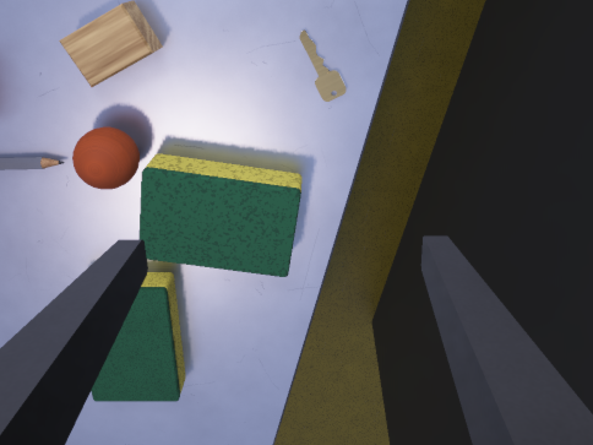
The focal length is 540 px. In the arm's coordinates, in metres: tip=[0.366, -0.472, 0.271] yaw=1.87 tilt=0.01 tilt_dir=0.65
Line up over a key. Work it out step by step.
Key: pixel (325, 76)
Spot straight below the gripper: (304, 61)
Offset right in the picture ~ 0.015 m
Offset up in the picture ~ -0.010 m
Picture right, in the arm's axes = (cos(yaw), sin(yaw)) = (cos(1.87), sin(1.87)) = (-0.295, 0.956)
Picture up, in the arm's axes = (-sin(yaw), cos(yaw)) = (-0.956, -0.295)
Move = offset right * picture right + offset up * picture up = 0.015 * (-0.295, 0.956) + (-0.010) * (-0.956, -0.295) = (0.005, 0.017) m
Target = tip + move = (0.366, -0.472) + (0.005, 0.017) = (0.371, -0.455) m
Length of the move = sqrt(0.005**2 + 0.017**2) = 0.018 m
Lined up already (within 0.02 m)? 0.018 < 0.02, so yes
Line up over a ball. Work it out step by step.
Ball: pixel (105, 158)
Spot straight below the gripper: (304, 61)
Offset right in the picture ~ -0.133 m
Offset up in the picture ~ -0.054 m
Picture right, in the arm's axes = (cos(yaw), sin(yaw)) = (cos(1.87), sin(1.87)) = (-0.295, 0.956)
Picture up, in the arm's axes = (-sin(yaw), cos(yaw)) = (-0.956, -0.295)
Move = offset right * picture right + offset up * picture up = -0.133 * (-0.295, 0.956) + (-0.054) * (-0.956, -0.295) = (0.091, -0.111) m
Target = tip + move = (0.366, -0.472) + (0.091, -0.111) = (0.457, -0.583) m
Length of the move = sqrt(0.091**2 + (-0.111)**2) = 0.144 m
Lined up already (within 0.02 m)? 0.144 >= 0.02, so no
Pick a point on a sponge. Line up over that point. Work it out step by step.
Sponge: pixel (218, 215)
Spot straight below the gripper: (304, 61)
Offset right in the picture ~ -0.063 m
Offset up in the picture ~ -0.102 m
Picture right, in the arm's axes = (cos(yaw), sin(yaw)) = (cos(1.87), sin(1.87)) = (-0.295, 0.956)
Picture up, in the arm's axes = (-sin(yaw), cos(yaw)) = (-0.956, -0.295)
Move = offset right * picture right + offset up * picture up = -0.063 * (-0.295, 0.956) + (-0.102) * (-0.956, -0.295) = (0.116, -0.030) m
Target = tip + move = (0.366, -0.472) + (0.116, -0.030) = (0.482, -0.502) m
Length of the move = sqrt(0.116**2 + (-0.030)**2) = 0.120 m
Lined up already (within 0.02 m)? 0.120 >= 0.02, so no
